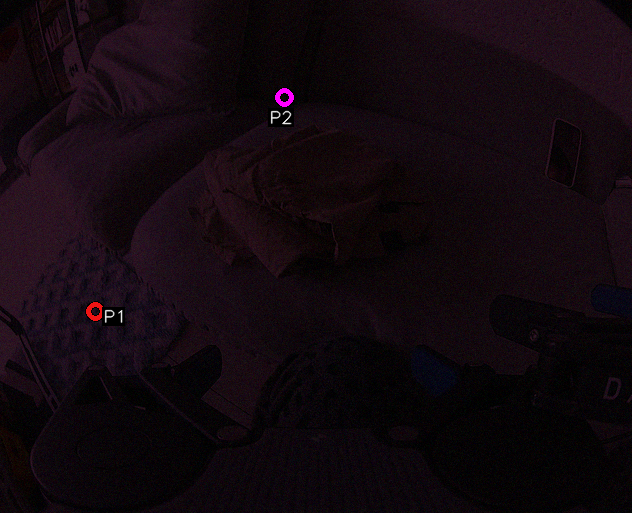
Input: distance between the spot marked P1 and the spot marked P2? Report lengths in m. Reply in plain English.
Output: Around 0.882 m.
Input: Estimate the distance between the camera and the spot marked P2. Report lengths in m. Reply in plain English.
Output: Its depth is about 0.734 m.
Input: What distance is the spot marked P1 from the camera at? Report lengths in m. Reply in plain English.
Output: Roughly 0.723 m.
